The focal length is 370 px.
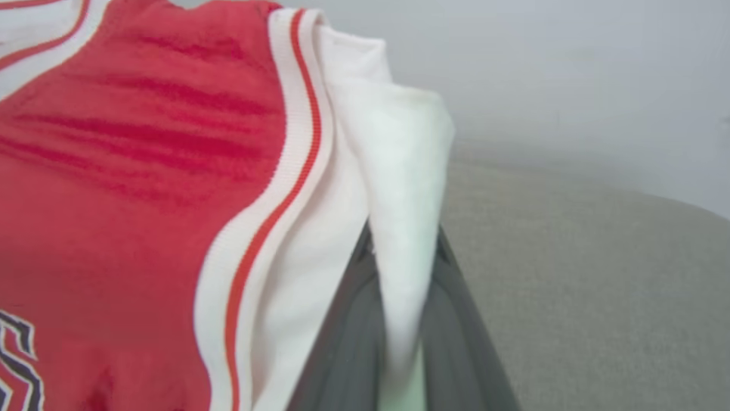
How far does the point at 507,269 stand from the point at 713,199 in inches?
18.72

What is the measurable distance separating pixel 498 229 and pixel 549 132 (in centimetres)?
24.8

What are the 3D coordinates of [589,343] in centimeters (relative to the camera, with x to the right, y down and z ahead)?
(16.3, 10.0, 25.7)

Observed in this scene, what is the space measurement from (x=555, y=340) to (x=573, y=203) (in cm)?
13.8

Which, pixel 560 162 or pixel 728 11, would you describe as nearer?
pixel 728 11

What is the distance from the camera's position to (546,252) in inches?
11.81

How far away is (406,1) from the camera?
0.384 m

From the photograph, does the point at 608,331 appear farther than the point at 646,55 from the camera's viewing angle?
No

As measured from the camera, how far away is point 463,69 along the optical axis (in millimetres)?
434

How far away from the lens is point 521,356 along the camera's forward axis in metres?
0.253

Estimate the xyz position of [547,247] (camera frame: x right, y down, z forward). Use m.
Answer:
(0.155, 0.035, 0.304)

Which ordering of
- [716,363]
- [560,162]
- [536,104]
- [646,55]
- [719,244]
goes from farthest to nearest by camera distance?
[560,162], [536,104], [646,55], [719,244], [716,363]

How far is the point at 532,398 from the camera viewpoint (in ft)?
0.781

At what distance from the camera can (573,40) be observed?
375mm

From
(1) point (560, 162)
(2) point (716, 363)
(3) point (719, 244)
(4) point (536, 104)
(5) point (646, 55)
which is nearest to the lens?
(2) point (716, 363)

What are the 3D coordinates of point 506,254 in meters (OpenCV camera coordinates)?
(0.117, 0.040, 0.299)

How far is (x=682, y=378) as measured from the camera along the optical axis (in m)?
0.243

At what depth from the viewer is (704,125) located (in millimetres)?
418

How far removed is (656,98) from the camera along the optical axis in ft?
1.331

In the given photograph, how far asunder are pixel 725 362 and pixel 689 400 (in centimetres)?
4.8

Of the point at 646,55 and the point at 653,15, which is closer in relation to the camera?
the point at 653,15

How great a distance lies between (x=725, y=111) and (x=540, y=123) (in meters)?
0.218

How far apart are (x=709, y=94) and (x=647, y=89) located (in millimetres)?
74
